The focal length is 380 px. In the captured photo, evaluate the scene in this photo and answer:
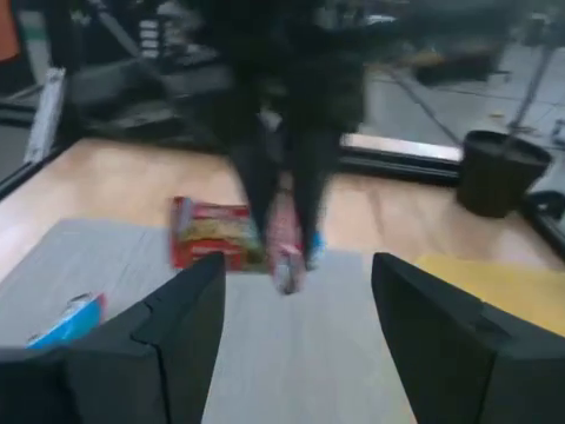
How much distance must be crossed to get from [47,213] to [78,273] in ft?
0.408

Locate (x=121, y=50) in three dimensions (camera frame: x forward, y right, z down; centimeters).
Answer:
(55.6, -24.1, -24.2)

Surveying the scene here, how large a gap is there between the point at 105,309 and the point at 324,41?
0.291m

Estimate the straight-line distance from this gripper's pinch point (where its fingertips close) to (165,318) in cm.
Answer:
5.1

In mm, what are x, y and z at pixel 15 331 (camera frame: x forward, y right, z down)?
(297, -216, 97)

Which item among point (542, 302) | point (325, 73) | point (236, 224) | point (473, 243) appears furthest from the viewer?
point (473, 243)

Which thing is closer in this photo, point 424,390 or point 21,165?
point 424,390

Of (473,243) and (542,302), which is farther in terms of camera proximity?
(473,243)

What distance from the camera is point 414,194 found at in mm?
607

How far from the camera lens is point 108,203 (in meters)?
0.472

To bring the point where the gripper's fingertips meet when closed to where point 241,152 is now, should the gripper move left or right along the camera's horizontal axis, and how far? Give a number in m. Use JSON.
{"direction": "left", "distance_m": 0.023}

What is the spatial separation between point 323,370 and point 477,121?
4072mm

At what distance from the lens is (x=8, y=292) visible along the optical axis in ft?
1.080

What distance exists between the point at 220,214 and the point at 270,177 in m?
0.047

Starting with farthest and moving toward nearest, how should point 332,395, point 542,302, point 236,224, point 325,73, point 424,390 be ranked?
point 542,302, point 332,395, point 236,224, point 325,73, point 424,390

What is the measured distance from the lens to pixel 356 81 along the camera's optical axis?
157 mm

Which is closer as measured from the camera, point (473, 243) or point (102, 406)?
point (102, 406)

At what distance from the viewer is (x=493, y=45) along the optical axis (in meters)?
0.161

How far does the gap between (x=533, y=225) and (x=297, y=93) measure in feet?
1.800

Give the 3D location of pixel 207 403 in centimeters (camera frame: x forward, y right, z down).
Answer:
(27.1, -5.4, 13.8)

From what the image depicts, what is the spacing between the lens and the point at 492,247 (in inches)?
20.02

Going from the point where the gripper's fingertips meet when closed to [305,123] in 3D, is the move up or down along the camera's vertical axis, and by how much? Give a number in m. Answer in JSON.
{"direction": "up", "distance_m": 0.055}

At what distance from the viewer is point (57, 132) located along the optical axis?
22.51 inches

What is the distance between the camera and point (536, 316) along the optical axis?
385 millimetres

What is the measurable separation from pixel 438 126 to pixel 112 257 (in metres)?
3.658

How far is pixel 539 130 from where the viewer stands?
12.661 feet

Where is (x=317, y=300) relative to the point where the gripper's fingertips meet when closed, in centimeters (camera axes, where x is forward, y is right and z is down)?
(26.9, 2.8, 6.9)
